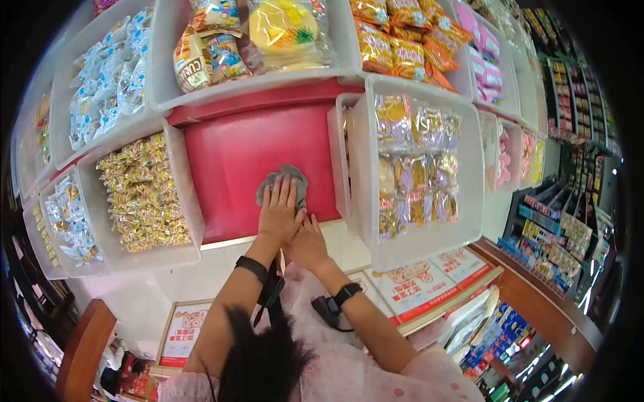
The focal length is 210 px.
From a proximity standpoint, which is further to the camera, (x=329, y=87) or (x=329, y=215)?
(x=329, y=215)

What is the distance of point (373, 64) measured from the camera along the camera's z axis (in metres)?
0.266

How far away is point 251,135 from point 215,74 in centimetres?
18.9

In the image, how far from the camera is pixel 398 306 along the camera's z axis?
1107 mm

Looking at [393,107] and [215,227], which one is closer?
[393,107]

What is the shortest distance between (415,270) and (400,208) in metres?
1.247

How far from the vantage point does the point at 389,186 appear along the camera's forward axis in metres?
0.360

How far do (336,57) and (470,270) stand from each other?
5.390ft

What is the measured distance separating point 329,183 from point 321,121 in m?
0.155

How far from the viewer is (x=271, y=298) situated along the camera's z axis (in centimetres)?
35.7

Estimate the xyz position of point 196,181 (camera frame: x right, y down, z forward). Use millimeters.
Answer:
(-290, -82, 447)

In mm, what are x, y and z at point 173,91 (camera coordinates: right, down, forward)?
(-225, -196, 228)

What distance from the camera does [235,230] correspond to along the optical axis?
0.511 m

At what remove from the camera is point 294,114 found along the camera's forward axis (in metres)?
0.439

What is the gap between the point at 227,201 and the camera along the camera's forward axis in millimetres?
481

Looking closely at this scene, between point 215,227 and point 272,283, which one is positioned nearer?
point 272,283

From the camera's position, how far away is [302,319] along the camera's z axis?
0.364 m

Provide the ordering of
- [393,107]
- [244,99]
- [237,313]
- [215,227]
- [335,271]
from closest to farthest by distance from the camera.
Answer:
[237,313], [393,107], [244,99], [335,271], [215,227]

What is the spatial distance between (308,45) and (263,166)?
0.998 ft

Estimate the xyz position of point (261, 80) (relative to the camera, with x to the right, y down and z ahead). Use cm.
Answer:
(-8.3, -21.3, 27.1)

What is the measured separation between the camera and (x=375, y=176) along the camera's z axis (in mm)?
274

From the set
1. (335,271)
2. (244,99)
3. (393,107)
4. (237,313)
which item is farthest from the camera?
(335,271)

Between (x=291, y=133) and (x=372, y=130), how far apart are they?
0.250 metres
